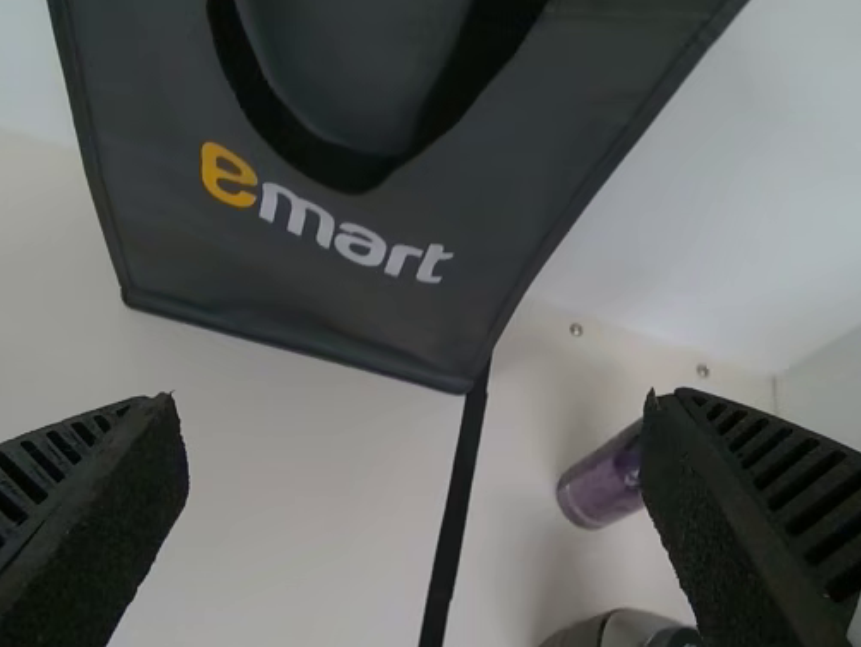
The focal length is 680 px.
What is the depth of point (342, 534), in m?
0.51
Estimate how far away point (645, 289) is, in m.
0.61
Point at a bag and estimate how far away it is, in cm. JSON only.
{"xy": [343, 153], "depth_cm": 33.3}
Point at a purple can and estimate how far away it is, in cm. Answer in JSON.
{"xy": [599, 493], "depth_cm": 51.3}
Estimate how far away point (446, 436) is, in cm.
56.5
